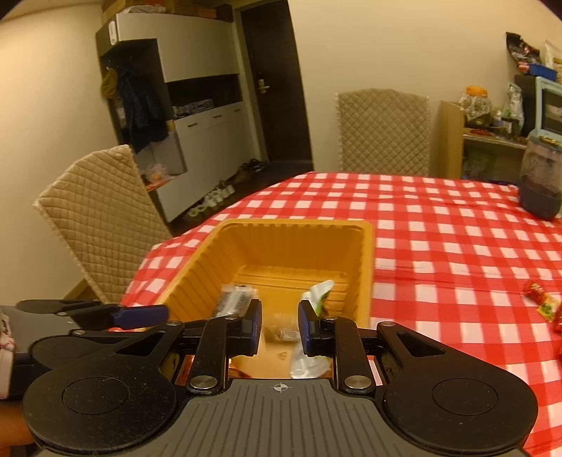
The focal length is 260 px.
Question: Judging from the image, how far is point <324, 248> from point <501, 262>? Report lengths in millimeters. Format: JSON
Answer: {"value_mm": 286}

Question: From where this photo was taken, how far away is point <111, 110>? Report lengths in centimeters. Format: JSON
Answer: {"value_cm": 170.5}

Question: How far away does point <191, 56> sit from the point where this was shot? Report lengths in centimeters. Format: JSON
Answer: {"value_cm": 196.5}

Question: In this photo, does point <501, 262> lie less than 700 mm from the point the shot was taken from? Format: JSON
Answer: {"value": true}

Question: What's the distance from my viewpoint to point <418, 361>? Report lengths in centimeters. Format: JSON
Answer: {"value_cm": 6.1}

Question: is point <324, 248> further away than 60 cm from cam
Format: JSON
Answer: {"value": false}

